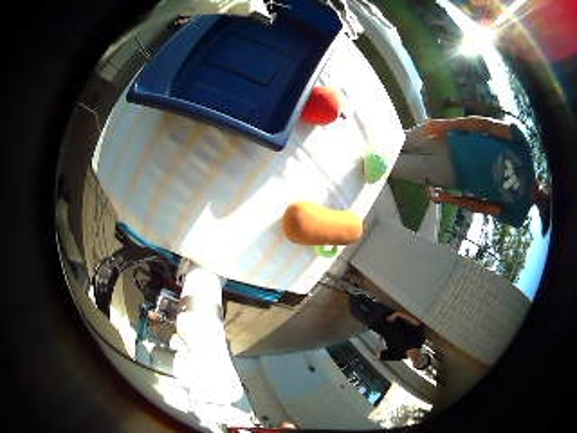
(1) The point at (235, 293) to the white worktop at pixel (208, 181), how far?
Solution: 14.9 inches
